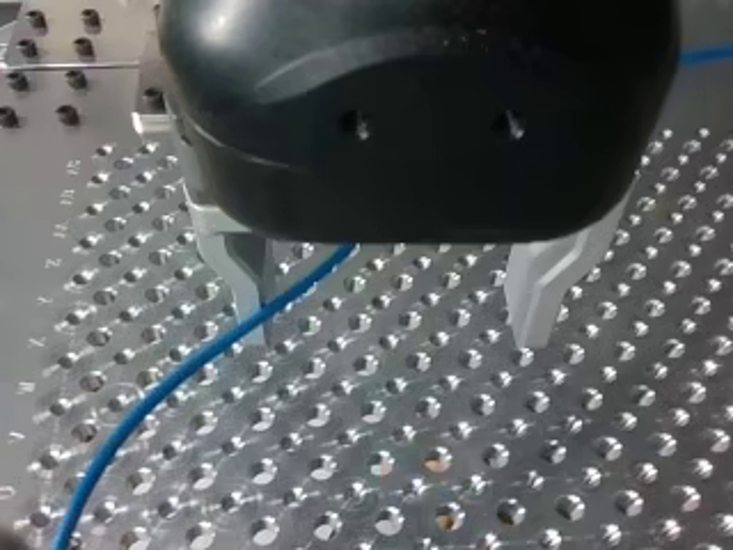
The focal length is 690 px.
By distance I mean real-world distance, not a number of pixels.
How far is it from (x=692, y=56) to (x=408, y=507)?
31.1 centimetres

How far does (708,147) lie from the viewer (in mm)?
360

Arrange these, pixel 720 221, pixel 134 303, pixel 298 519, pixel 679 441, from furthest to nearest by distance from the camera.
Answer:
pixel 720 221 → pixel 134 303 → pixel 679 441 → pixel 298 519

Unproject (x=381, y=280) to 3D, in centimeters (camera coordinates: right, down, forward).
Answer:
(0.6, 0.2, 29.1)

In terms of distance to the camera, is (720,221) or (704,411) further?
(720,221)

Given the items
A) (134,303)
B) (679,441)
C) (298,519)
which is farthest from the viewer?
(134,303)

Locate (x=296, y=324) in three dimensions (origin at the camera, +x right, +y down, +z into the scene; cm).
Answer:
(-2.8, 1.9, 27.3)

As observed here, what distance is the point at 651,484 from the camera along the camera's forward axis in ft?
0.78

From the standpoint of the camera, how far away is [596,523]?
228mm

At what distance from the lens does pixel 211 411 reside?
0.25 meters

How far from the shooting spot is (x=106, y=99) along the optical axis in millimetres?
357

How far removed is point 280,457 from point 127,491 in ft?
0.17

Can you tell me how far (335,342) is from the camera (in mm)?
270

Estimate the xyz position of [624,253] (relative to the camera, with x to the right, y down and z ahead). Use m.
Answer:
(0.112, -0.009, 0.308)

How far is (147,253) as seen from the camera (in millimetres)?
292

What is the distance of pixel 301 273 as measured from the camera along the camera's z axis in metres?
0.29

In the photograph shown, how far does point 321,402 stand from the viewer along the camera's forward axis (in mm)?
251

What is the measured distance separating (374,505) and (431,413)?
42 mm

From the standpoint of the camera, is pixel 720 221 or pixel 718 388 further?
pixel 720 221

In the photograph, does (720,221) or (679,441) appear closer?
(679,441)

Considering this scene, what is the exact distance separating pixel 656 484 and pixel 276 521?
0.423 feet

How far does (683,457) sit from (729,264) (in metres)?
0.10

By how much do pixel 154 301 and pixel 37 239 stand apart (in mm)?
61
